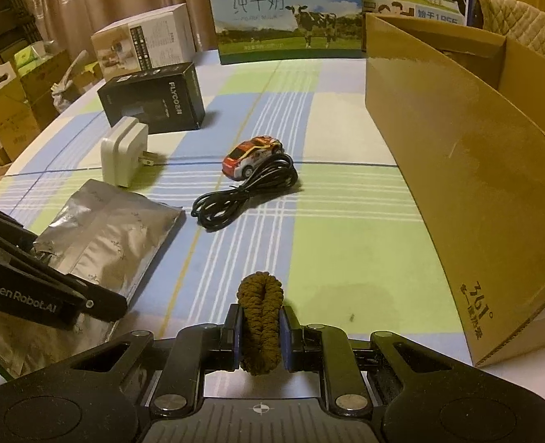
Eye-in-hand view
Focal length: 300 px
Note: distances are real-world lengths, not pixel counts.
direct distance pixel (x=193, y=314)–pixel (x=393, y=363) - 15.3cm
shallower of pixel (x=517, y=227) and pixel (x=393, y=256) - pixel (x=517, y=227)
depth to pixel (x=193, y=314) - 19.2cm
sensor-to-pixel (x=393, y=363) distance - 6.5cm
distance pixel (x=517, y=227) to pixel (x=102, y=19) - 183.7cm
pixel (x=220, y=322) compared to pixel (x=361, y=193), nearer - pixel (x=220, y=322)
pixel (x=102, y=19) observed depth - 120.3cm
